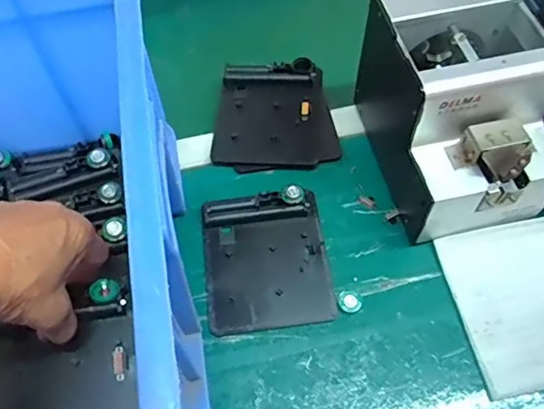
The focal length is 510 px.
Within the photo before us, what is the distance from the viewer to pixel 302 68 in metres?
0.56

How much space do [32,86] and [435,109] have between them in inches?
13.59

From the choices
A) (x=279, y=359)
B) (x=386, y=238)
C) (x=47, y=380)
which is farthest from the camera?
(x=386, y=238)

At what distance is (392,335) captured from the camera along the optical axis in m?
0.44

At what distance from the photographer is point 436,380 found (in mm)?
422

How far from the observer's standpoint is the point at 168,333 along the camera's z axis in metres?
0.24

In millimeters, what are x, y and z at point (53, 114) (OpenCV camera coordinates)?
(-208, -85, 487)

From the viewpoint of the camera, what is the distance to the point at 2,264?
0.30m

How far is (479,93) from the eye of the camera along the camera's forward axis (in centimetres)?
41.2

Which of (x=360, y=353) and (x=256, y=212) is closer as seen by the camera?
(x=360, y=353)

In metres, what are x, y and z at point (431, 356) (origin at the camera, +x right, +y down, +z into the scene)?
(0.134, 0.128, 0.431)

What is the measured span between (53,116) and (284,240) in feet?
0.82

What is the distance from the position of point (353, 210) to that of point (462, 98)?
0.15 metres

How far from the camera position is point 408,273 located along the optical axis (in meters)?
0.47

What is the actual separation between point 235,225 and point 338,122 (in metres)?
0.17

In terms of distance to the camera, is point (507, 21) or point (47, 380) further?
point (507, 21)

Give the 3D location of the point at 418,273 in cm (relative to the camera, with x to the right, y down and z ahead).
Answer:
(13.5, 6.3, 47.0)

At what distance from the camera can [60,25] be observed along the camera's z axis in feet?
1.35

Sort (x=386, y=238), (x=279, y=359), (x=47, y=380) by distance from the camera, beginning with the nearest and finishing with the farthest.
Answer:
(x=47, y=380), (x=279, y=359), (x=386, y=238)

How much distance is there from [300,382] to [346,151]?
237mm

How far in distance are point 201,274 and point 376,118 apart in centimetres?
23.9

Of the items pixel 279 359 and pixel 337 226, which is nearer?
pixel 279 359

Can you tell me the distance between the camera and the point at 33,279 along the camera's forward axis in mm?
311
